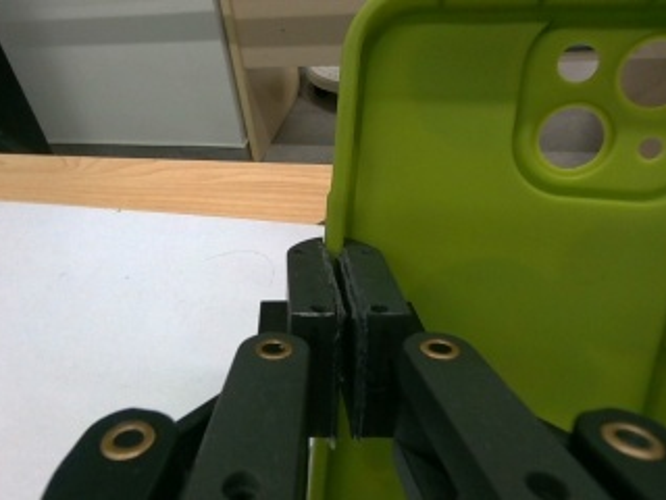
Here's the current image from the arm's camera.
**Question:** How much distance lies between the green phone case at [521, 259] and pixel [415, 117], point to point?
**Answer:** 3.8 centimeters

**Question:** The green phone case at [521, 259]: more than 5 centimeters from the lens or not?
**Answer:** Yes

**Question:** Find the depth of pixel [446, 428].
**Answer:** 5.5 centimeters

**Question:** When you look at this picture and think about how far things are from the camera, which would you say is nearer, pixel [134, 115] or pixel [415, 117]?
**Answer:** Pixel [415, 117]

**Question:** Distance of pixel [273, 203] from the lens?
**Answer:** 31.4 centimeters

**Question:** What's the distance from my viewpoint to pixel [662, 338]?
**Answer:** 10.1 centimeters

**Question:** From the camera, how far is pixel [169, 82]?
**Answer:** 133.3 centimeters

